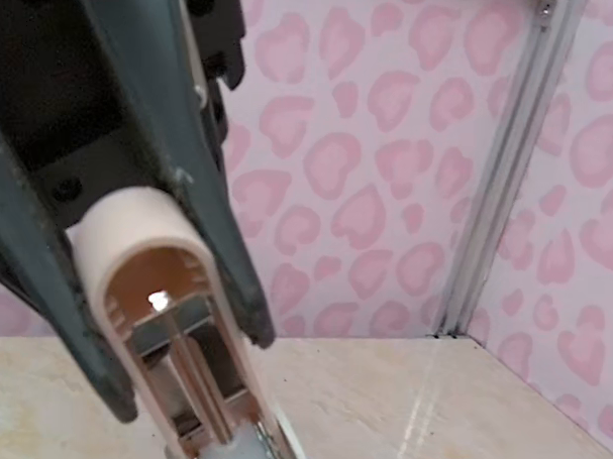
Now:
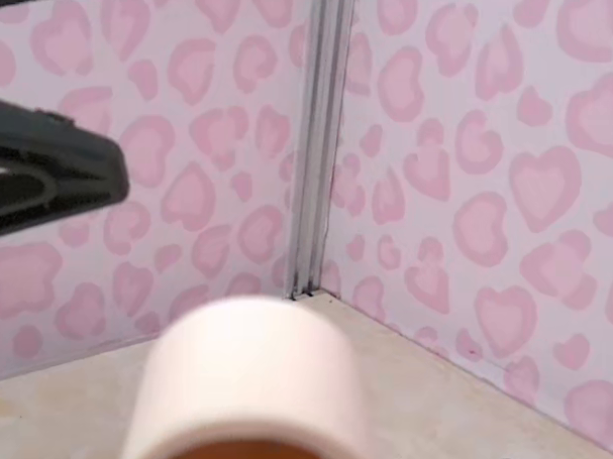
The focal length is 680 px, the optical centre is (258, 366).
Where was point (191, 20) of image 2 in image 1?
[401, 53]
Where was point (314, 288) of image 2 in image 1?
[460, 332]
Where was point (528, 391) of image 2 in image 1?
out of view
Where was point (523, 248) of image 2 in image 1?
out of view
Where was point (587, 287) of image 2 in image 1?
out of view
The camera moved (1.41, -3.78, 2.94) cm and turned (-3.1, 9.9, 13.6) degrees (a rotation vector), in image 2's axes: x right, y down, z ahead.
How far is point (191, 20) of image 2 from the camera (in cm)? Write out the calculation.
Match in image 1: (401, 53)
Lens distortion: small, but non-square pixels can throw off triangulation
Estimated depth ≈ 70.7 cm
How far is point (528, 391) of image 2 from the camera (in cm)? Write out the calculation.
Match in image 1: out of view, so can't triangulate
Estimated depth ≈ 70.2 cm
